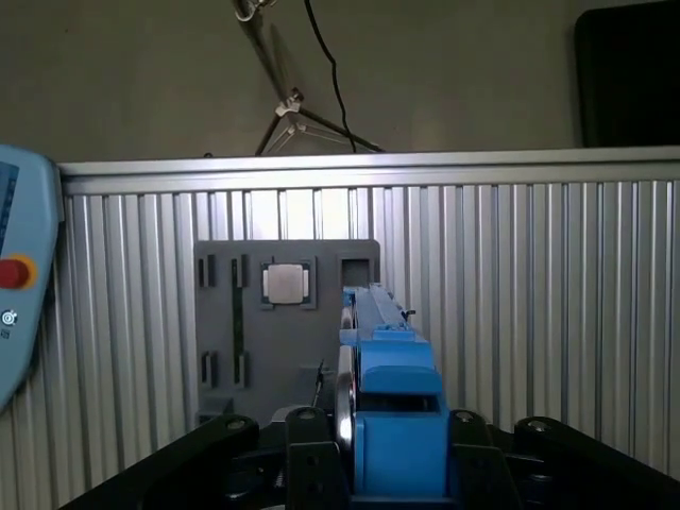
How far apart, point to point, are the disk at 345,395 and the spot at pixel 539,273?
Around 16.9 inches, point to point.
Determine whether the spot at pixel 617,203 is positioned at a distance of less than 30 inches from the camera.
Yes.
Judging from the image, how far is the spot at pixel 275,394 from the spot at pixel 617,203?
I get 17.5 inches.
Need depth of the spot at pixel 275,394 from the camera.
That's 18.4 inches.
